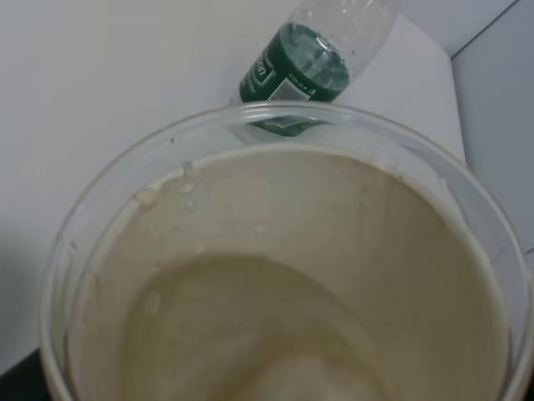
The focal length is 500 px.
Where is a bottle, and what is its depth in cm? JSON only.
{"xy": [329, 39], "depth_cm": 32.8}
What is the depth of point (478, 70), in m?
0.65
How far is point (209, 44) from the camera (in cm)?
41.1
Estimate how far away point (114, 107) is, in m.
0.32
